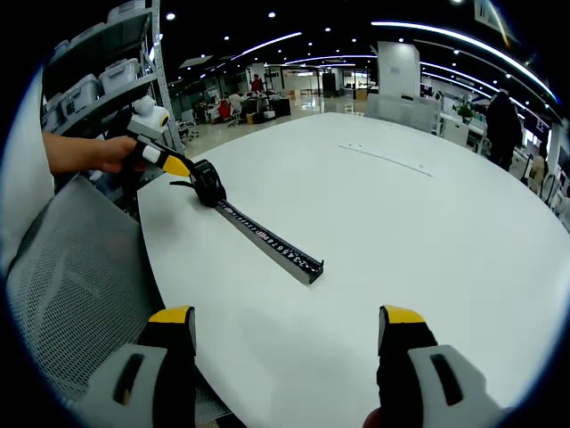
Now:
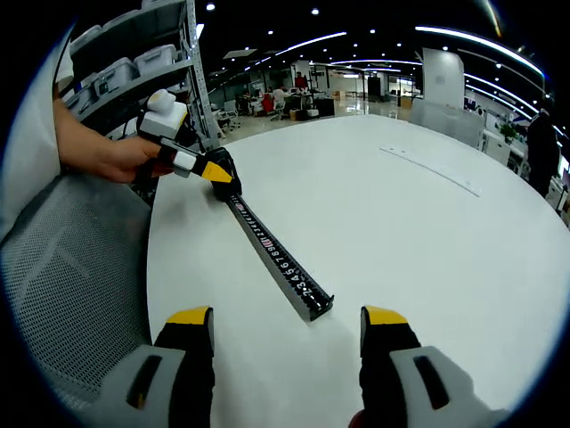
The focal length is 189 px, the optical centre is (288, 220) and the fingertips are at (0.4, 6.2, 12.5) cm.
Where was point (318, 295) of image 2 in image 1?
[312, 263]
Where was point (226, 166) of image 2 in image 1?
[212, 176]
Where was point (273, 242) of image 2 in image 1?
[266, 233]
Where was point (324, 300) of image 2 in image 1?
[317, 266]
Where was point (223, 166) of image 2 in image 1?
[209, 176]
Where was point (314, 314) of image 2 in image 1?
[312, 277]
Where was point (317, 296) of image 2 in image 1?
[311, 264]
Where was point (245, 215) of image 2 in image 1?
[235, 216]
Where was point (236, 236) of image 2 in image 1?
[232, 236]
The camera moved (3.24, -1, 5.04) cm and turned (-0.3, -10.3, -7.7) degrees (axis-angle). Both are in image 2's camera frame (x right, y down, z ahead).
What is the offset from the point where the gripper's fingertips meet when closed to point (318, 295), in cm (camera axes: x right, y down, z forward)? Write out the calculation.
Same point in image 1: (312, 263)
Lens distortion: too large to triangulate
Estimated depth ≈ 15.3 cm
Right of the camera ≈ 2.6 cm
Down from the camera ≈ 6.5 cm
Offset = (right, down, depth) − fingertips = (2.6, 6.5, 15.3) − (0.4, 6.2, 12.5) = (2.2, 0.3, 2.8) cm
Between the fingers? no
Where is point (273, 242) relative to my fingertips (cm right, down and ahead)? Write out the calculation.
Same point in image 1: (266, 233)
Lens distortion: small
With the camera's turn undone = (266, 233) rotated by (0.3, 10.3, 7.7) degrees = (299, 231)
Shift in x = 299 − 273 = 26 px
Pixels from centre = 299 − 288 = 11 px
Depth = (focal length × move right − pixels from centre × move ahead) / shift = (189 × 3.24 − 11 × 5.04) / 26 = (612.36 − 55.44) / 26 = 556.92 / 26 = 21.4 cm
Right of the camera = (x − centre x) × depth / focal length = (273 − 288) × 21.4 / 189 = -1.7 cm
Down from the camera = (y − centre y) × depth / focal length = (242 − 220) × 21.4 / 189 = 2.5 cm
Offset = (right, down, depth) − fingertips = (-1.7, 2.5, 21.4) − (0.4, 6.2, 12.5) = (-2.1, -3.7, 8.9) cm
Between the fingers? no
